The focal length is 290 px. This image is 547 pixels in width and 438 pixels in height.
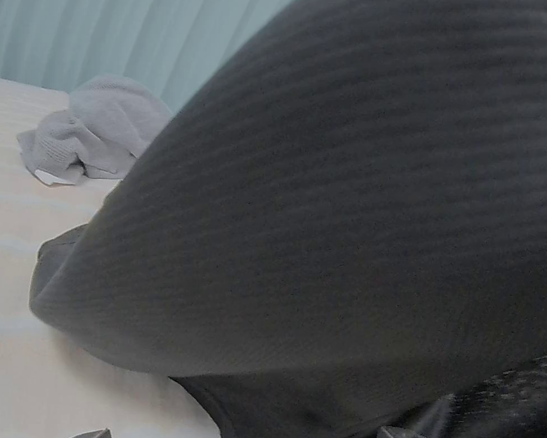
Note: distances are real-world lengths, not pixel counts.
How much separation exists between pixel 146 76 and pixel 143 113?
3.739 feet

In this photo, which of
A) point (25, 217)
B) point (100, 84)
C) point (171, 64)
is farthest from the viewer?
point (171, 64)

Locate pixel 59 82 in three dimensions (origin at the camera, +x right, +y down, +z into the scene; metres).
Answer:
(-0.954, -0.694, 1.125)

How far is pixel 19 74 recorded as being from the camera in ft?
3.338

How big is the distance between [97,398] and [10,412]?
0.041m

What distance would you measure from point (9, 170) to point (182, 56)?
132.4 cm

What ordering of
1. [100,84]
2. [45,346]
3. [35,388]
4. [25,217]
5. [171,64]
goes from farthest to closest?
[171,64] → [100,84] → [25,217] → [45,346] → [35,388]

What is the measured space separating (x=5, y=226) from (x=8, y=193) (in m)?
0.062

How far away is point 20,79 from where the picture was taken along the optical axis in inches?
40.53

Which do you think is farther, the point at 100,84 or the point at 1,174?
the point at 100,84

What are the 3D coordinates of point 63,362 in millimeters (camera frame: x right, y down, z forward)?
(-106, 67, 111)

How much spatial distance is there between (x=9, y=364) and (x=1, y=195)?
18.8 centimetres

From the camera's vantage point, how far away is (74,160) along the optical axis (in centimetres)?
28.3

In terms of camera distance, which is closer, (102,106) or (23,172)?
(23,172)

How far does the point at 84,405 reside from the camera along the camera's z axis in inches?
3.83

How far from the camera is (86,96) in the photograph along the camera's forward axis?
1.074 ft

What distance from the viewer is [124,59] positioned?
48.15 inches

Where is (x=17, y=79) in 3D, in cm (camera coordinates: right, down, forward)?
(-113.0, -72.3, 102.2)

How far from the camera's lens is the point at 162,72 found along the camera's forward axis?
132.6cm

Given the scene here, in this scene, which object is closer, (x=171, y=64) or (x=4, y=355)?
(x=4, y=355)

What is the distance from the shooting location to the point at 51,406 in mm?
87

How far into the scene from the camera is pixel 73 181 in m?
0.288

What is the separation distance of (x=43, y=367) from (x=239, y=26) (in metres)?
1.649
